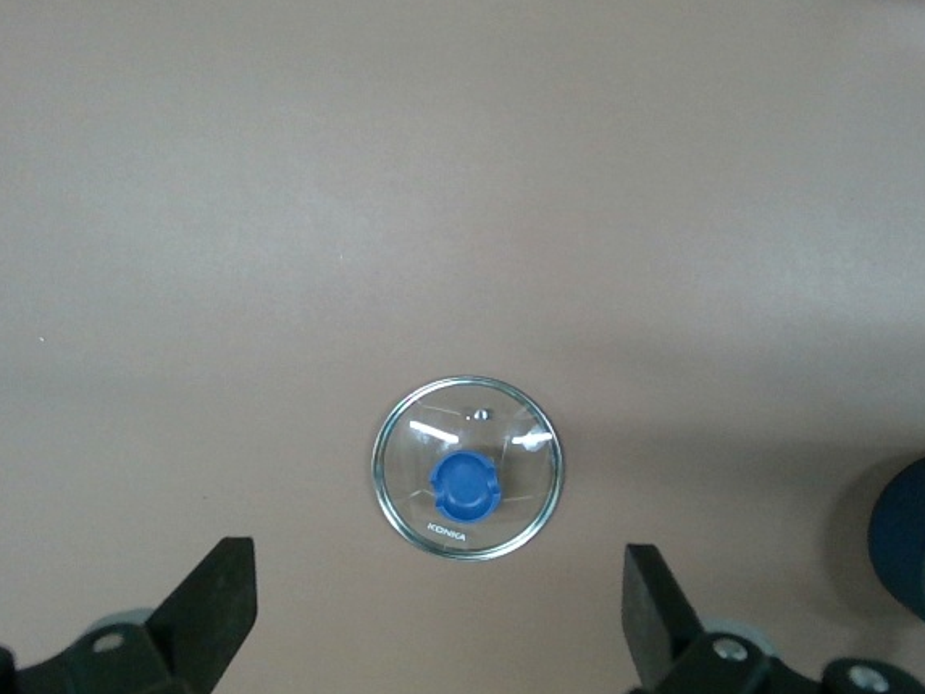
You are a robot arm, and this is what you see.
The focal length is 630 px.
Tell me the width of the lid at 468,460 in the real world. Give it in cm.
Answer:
17.2
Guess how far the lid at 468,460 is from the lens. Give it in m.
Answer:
0.524
